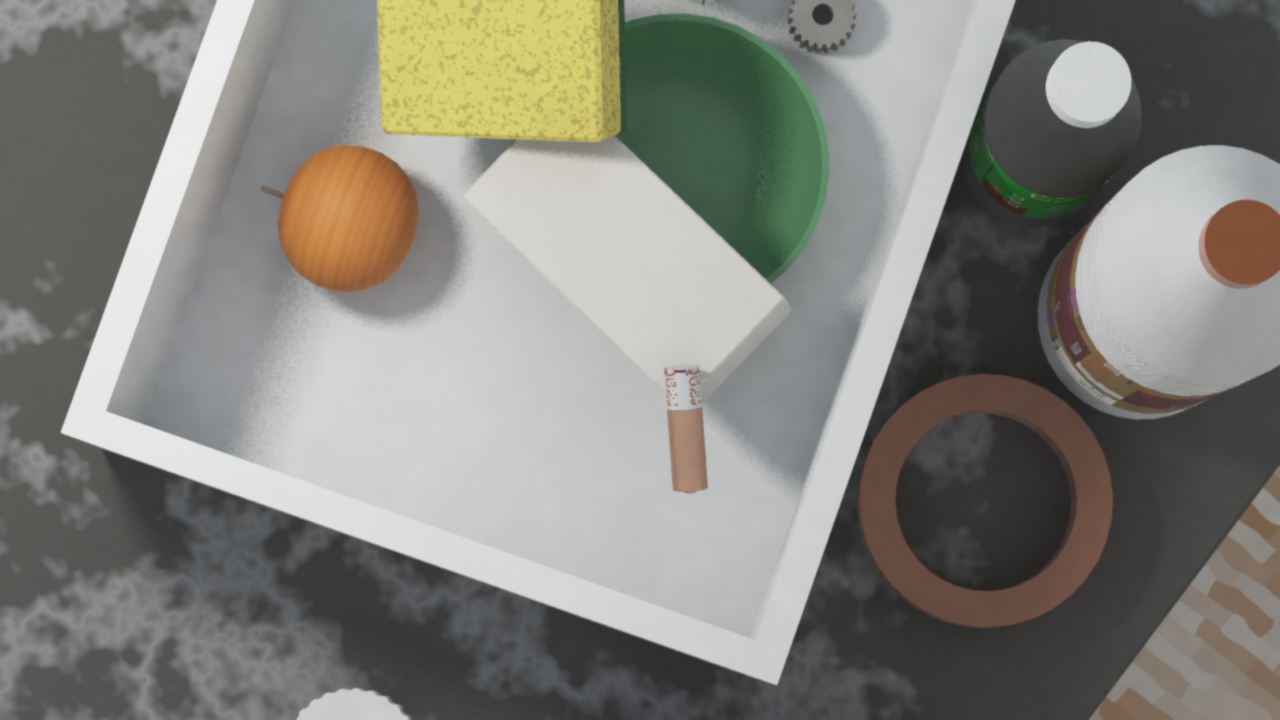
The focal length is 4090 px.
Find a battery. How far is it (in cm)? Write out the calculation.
Position in the image: (685, 428)
Opposite edges: (681, 365), (690, 493)
Span in the image = √((690 - 681)² + (493 - 365)²) = 128 px
True span ≈ 5.2 cm
Depth = focal length · true span / span in the image = 4090 · 5.2 / 128 = 166.2 cm
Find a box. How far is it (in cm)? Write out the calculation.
Position in the image: (629, 255)
Opposite edges: (514, 142), (741, 362)
Span in the image = √((741 - 514)² + (362 - 142)²) = 316 px
True span ≈ 12.9 cm
Depth = focal length · true span / span in the image = 4090 · 12.9 / 316 = 167.0 cm
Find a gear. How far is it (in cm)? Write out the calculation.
Position in the image: (818, 32)
Opposite edges: (790, 27), (853, 27)
Span in the image = 853 - 790 = 63 px
True span ≈ 2.7 cm
Depth = focal length · true span / span in the image = 4090 · 2.7 / 63 = 175.3 cm
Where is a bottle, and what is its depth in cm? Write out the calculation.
Position in the image: (1052, 132)
Opposite edges: (997, 81), (1107, 181)
Span in the image = √((1107 - 997)² + (181 - 81)²) = 149 px
True span ≈ 5.8 cm
Depth = focal length · true span / span in the image = 4090 · 5.8 / 149 = 159.2 cm
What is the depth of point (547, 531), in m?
1.733
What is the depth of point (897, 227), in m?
1.659
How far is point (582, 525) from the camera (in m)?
1.733
